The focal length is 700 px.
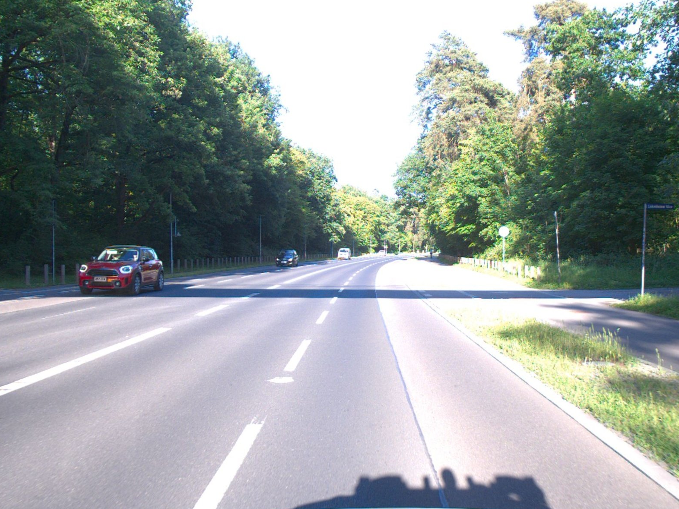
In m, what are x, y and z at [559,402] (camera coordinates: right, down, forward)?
(2.33, 1.49, 7.28)

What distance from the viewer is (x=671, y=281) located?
98.9ft

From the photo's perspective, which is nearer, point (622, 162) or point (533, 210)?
point (622, 162)

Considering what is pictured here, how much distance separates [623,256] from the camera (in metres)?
33.7

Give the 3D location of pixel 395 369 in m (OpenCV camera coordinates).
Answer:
(0.75, 1.45, 9.21)

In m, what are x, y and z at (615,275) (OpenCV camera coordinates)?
(12.61, 0.93, 31.29)

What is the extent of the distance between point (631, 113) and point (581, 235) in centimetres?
728

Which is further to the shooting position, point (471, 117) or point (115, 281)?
point (471, 117)

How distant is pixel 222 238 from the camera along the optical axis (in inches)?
3007

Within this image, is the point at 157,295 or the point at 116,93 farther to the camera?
the point at 116,93

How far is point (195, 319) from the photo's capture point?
15766mm

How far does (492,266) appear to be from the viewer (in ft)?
158

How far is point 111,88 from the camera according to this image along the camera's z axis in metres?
28.7

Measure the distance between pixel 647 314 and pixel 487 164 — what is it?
1627 inches

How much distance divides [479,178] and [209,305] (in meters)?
41.5

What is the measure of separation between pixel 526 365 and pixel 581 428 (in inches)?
140

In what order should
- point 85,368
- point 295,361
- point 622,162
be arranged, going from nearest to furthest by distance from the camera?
1. point 85,368
2. point 295,361
3. point 622,162

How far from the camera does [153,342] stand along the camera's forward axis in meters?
11.9

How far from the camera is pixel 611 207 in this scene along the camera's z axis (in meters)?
35.8

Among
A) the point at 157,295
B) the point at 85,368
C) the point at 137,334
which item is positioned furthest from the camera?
the point at 157,295

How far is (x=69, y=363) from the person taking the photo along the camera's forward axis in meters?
9.62

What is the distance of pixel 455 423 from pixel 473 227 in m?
57.6

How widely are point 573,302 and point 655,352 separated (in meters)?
10.9
